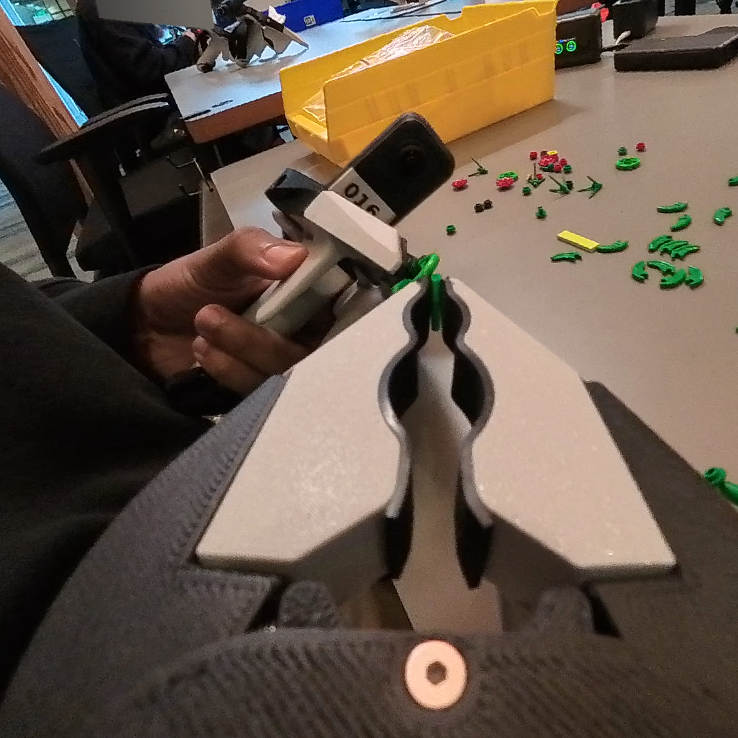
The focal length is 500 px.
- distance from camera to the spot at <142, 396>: 10.0 inches
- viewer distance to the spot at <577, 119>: 19.1 inches
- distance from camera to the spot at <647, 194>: 13.1 inches
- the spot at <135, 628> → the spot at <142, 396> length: 8.0 inches
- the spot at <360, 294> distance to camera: 9.1 inches
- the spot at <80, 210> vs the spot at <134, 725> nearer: the spot at <134, 725>
